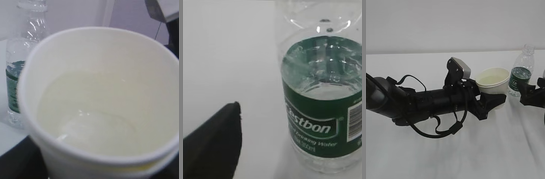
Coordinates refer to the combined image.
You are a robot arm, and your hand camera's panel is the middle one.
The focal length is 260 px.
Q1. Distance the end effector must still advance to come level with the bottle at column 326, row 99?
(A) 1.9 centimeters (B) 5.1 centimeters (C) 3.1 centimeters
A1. A

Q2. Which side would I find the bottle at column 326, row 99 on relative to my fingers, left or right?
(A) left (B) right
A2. B

